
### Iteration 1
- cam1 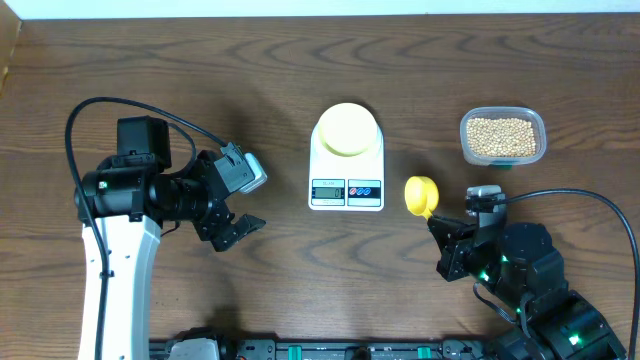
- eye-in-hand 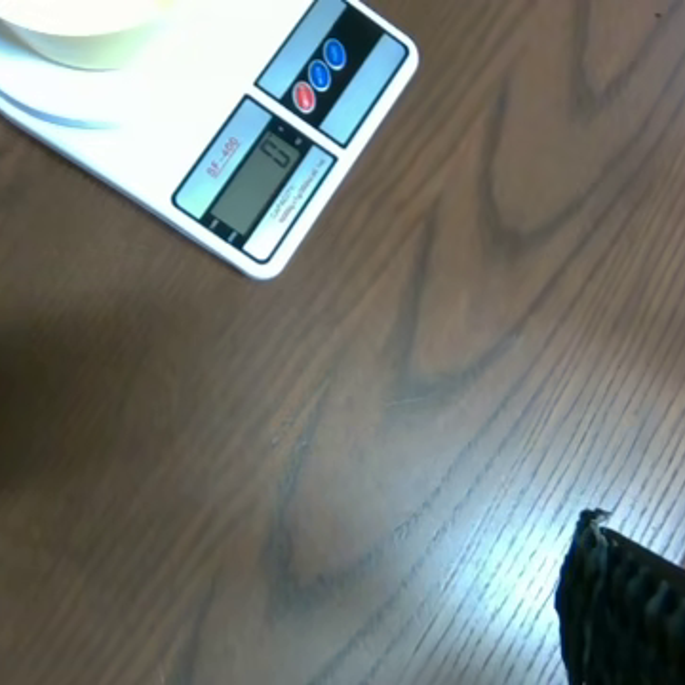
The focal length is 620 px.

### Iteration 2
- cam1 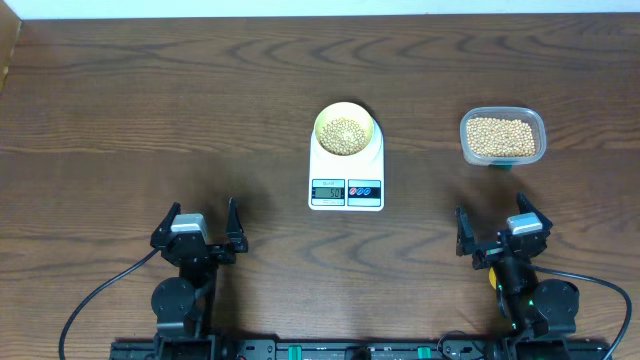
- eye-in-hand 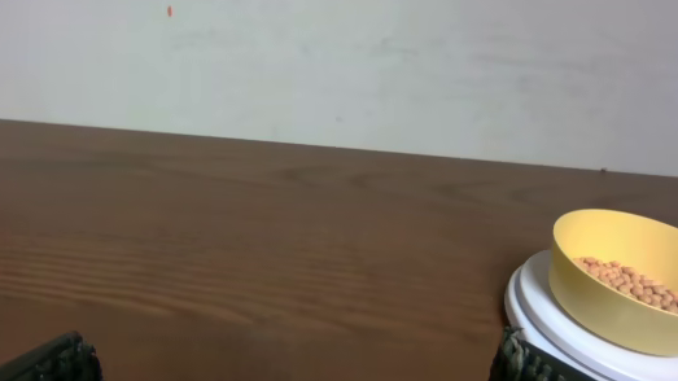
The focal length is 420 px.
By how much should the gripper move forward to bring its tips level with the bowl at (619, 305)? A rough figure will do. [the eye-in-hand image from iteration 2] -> around 5in
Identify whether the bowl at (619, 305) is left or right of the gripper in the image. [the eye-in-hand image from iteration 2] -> right
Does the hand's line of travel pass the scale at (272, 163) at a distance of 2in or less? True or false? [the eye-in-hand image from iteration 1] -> true
